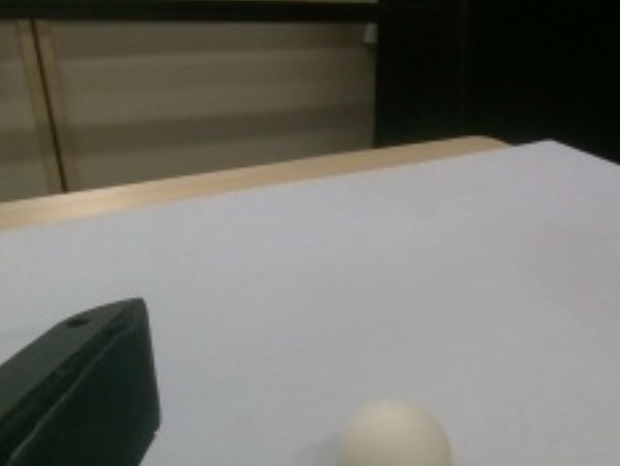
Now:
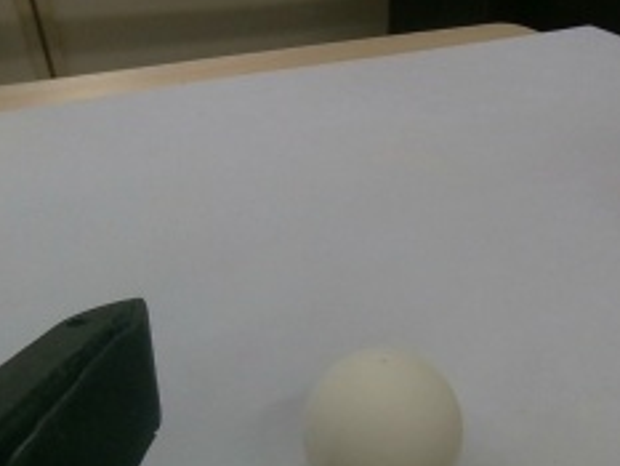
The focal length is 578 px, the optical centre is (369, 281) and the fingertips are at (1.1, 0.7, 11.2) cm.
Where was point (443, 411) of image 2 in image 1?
[436, 440]
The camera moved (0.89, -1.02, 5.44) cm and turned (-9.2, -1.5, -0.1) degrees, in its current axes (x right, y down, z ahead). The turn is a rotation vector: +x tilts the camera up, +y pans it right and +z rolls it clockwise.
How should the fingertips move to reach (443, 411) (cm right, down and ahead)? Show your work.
In image 1: (436, 440)
Lens distortion: small
Without the rotation = (436, 440) rotated by (9.2, 1.5, 0.1) degrees = (449, 344)
Parallax in y = 344 − 411 = -67 px
Pixels from centre = 344 − 281 = 63 px
Depth = (focal length × move down − pixels from centre × move ahead) ÷ parallax = (578 × (-1.02) − 63 × 5.44) ÷ (-67) = (-589.56 − 342.72) ÷ (-67) = -932.28 ÷ (-67) = 13.9 cm
Right of the camera = (x − centre x) × depth ÷ focal length = (443 − 369) × 13.9 ÷ 578 = 1.8 cm
Down from the camera = (y − centre y) × depth ÷ focal length = (411 − 281) × 13.9 ÷ 578 = 3.1 cm
Offset = (right, down, depth) − fingertips = (1.8, 3.1, 13.9) − (1.1, 0.7, 11.2) = (0.7, 2.4, 2.7) cm
Between the fingers? no
